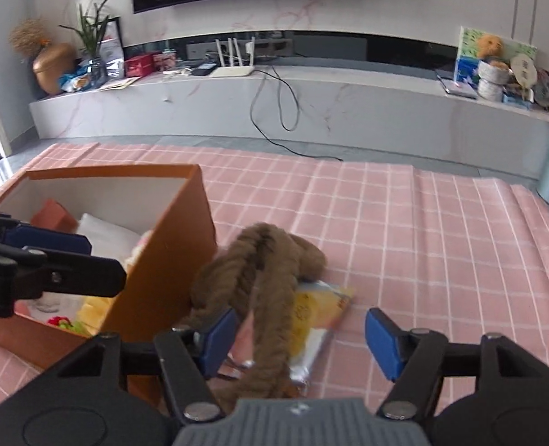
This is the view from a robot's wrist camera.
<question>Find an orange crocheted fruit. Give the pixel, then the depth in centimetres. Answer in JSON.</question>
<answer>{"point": null, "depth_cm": null}</answer>
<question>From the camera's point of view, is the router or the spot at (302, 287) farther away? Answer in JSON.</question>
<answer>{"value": "router"}</answer>
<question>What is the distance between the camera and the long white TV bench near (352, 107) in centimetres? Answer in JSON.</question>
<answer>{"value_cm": 135.9}</answer>
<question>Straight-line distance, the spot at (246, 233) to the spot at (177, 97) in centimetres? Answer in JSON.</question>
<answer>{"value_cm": 145.1}</answer>
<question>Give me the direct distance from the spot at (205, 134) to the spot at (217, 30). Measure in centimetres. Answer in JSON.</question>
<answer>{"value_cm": 57.2}</answer>
